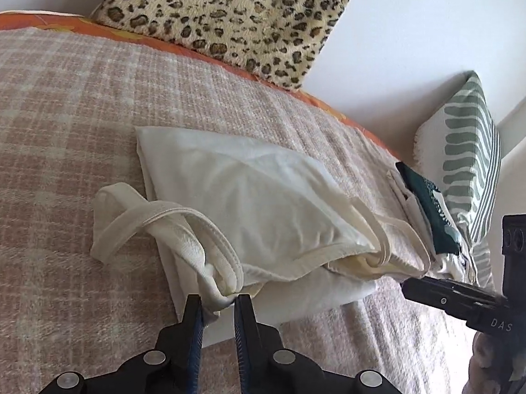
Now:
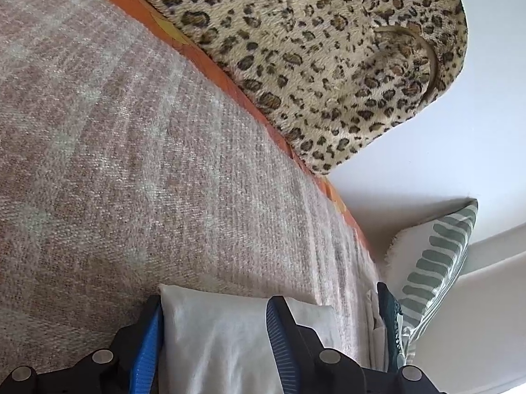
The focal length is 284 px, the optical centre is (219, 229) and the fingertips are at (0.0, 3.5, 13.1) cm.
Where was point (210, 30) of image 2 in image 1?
[152, 22]
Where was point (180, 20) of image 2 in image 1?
[130, 26]
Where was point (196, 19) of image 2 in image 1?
[139, 21]
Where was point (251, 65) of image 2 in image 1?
[190, 32]
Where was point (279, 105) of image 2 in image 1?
[226, 49]
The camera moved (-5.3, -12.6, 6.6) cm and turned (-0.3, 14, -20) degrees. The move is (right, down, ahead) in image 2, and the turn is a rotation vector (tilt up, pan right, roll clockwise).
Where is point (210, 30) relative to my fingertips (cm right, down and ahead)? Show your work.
In image 1: (152, 22)
Lens distortion: too large to triangulate
Depth ≈ 22.7 cm
Right of the camera ≈ -0.8 cm
Down from the camera ≈ -19.6 cm
Offset = (right, down, depth) − fingertips = (-0.8, -19.6, 22.7) − (0.0, 3.5, 13.1) = (-0.8, -23.1, 9.6) cm
Between the fingers? no
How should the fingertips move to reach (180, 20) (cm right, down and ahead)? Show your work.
In image 1: (130, 26)
Lens distortion: too large to triangulate
Depth ≈ 21.7 cm
Right of the camera ≈ -3.7 cm
Down from the camera ≈ -20.2 cm
Offset = (right, down, depth) − fingertips = (-3.7, -20.2, 21.7) − (0.0, 3.5, 13.1) = (-3.7, -23.7, 8.6) cm
Between the fingers? no
